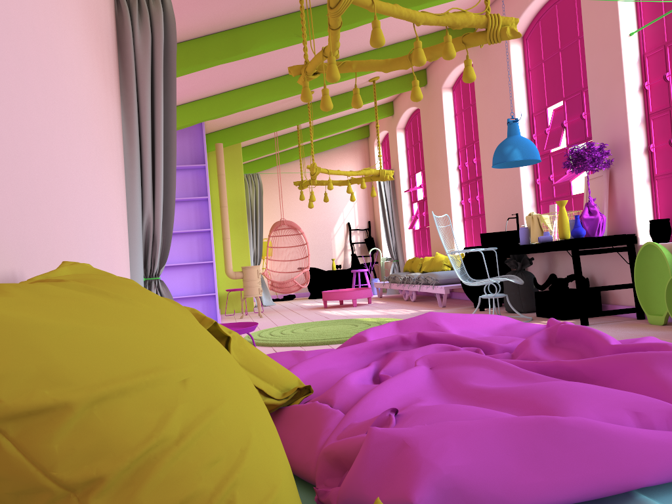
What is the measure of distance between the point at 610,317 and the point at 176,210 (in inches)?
234

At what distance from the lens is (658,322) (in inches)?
199

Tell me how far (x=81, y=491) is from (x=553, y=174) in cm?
723

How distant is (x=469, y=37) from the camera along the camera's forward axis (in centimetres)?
436

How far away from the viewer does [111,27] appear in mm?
3766

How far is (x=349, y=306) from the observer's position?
10002mm

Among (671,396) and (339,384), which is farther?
(339,384)

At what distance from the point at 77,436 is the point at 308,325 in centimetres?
618

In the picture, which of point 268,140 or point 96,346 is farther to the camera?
point 268,140

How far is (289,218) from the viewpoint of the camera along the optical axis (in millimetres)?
14163

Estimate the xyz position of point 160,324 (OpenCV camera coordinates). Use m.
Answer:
(-0.31, 0.12, 1.04)

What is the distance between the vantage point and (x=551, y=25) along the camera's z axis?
23.0 ft

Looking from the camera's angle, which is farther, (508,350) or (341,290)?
(341,290)

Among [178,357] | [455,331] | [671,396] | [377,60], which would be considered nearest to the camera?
[178,357]

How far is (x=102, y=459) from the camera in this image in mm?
802

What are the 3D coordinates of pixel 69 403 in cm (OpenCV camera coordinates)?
(-36, 20, 78)

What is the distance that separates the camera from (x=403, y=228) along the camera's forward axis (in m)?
12.4

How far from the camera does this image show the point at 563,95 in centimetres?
688

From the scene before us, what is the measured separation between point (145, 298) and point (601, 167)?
5.50 meters

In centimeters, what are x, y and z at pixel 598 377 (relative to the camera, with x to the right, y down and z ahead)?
(72, 33, 160)

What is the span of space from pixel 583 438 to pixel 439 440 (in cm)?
31

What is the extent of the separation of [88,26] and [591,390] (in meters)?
2.87

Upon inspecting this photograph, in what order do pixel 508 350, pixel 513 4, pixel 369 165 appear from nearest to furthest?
pixel 508 350 < pixel 513 4 < pixel 369 165
